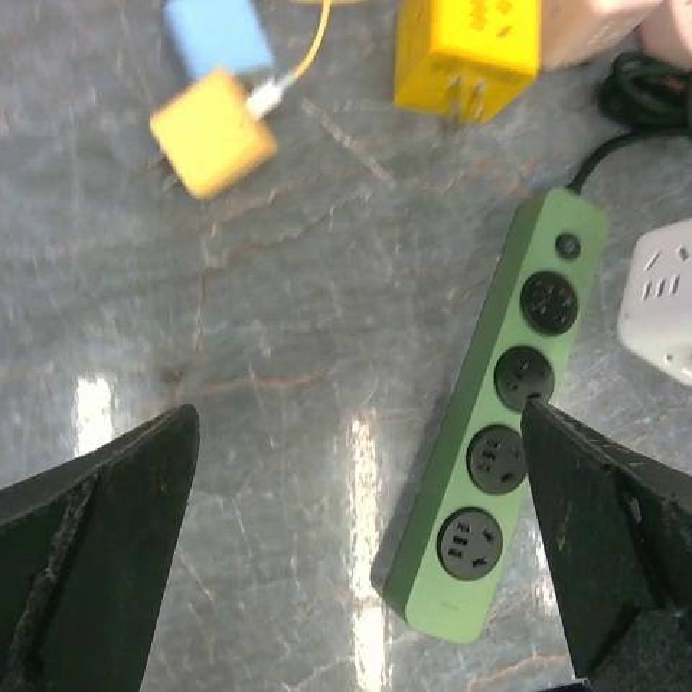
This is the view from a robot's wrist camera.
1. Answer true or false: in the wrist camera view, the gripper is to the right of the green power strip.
false
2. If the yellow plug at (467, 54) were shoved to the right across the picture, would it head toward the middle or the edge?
the edge
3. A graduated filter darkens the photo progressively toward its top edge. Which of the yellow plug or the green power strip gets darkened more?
the yellow plug
